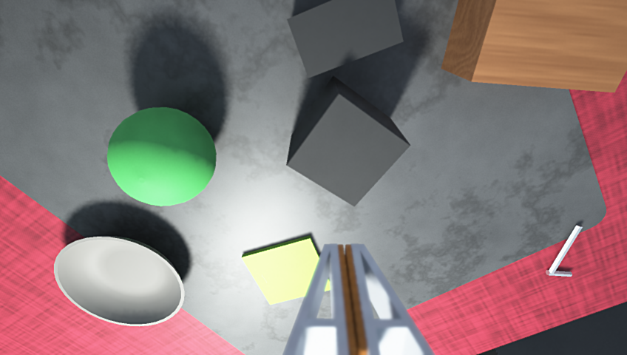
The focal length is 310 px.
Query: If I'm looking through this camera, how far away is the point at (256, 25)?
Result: Approximately 20.2 centimeters.
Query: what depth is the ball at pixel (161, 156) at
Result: Approximately 18.0 centimeters.
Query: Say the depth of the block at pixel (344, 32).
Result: Approximately 17.0 centimeters.
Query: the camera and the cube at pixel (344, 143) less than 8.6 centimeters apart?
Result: No.
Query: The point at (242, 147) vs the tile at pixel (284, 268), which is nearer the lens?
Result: The point at (242, 147).
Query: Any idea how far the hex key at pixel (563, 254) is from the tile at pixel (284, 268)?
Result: Approximately 26.6 centimeters.
